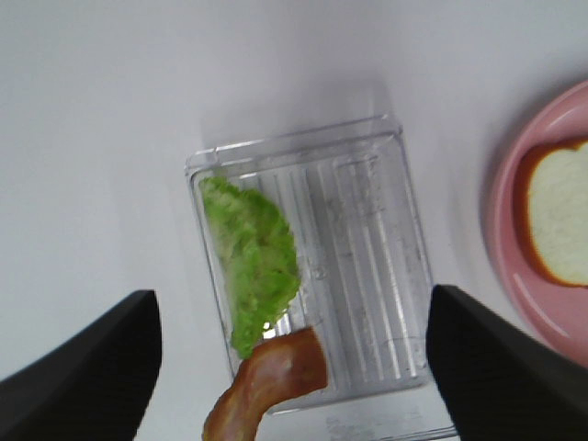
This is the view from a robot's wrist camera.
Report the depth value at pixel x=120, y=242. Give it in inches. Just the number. 12.7
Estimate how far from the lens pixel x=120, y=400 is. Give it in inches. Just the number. 3.8
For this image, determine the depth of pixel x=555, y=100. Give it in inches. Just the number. 11.3
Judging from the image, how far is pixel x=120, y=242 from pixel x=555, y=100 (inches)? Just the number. 11.9
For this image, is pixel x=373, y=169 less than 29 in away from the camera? yes
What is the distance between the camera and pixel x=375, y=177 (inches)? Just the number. 12.5
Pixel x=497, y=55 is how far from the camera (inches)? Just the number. 12.5
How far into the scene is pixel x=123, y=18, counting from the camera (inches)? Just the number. 12.6
